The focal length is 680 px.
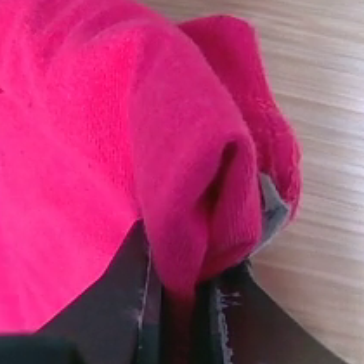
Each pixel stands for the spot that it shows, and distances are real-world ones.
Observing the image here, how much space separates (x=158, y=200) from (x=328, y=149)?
0.447 ft

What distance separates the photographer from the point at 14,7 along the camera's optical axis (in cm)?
15.2

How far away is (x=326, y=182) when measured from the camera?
0.235m

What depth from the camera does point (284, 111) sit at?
8.91 inches

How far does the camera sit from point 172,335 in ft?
0.347

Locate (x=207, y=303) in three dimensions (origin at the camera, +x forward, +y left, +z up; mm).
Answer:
(103, -4, -18)

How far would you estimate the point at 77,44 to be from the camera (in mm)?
137

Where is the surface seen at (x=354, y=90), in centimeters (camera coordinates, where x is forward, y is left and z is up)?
(21.8, -5.6, 3.0)

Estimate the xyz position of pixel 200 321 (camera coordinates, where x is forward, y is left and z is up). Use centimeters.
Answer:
(10.2, -0.3, -2.1)

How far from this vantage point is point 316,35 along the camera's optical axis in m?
0.212

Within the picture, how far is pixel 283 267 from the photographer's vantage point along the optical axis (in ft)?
0.837

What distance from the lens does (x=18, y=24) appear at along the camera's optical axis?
0.150 m

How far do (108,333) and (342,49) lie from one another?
0.501ft

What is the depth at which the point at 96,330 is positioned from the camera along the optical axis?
87mm

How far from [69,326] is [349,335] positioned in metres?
0.196

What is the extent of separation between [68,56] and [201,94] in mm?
39

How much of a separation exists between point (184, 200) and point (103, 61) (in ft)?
0.132
